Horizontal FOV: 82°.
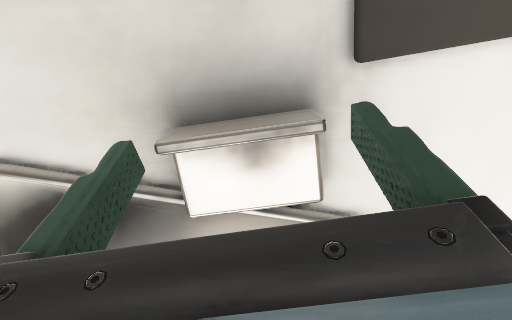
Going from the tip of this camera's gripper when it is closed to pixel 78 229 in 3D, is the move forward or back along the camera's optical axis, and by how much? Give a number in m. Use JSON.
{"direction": "back", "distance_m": 0.049}

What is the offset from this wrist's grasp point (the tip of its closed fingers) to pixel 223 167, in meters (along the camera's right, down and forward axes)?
(-0.012, 0.015, 0.026)

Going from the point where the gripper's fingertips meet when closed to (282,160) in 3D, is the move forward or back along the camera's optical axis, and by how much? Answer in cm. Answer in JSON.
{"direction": "forward", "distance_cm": 2.4}

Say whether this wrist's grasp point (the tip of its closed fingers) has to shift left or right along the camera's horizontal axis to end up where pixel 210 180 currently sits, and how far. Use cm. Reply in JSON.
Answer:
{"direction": "left", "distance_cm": 2.1}

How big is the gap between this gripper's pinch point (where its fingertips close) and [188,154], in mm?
42

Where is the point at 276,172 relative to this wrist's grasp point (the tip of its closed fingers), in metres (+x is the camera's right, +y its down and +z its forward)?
(0.020, 0.019, 0.027)

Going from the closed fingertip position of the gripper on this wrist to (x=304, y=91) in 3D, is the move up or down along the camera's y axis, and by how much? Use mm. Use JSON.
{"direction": "up", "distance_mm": 29}

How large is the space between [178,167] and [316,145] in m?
0.084

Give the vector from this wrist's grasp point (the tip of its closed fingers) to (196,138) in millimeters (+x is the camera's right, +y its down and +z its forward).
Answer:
(-23, 0, -2)

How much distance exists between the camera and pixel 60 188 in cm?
19.2

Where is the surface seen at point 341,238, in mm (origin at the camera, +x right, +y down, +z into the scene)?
(18, 16, 61)

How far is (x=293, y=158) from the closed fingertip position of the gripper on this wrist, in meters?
0.039

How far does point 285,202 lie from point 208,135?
0.225 feet

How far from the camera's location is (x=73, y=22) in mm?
149

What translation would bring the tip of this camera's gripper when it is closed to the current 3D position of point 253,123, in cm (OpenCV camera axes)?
(0.6, -0.9, 0.6)

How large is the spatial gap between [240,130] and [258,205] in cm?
5.9

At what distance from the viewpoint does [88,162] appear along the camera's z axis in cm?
19.6

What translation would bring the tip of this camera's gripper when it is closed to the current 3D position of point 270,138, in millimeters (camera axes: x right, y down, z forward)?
(15, 0, -4)

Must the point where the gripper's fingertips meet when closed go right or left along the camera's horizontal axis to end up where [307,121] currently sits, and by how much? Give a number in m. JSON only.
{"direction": "right", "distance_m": 0.033}

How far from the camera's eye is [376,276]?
5.2 cm
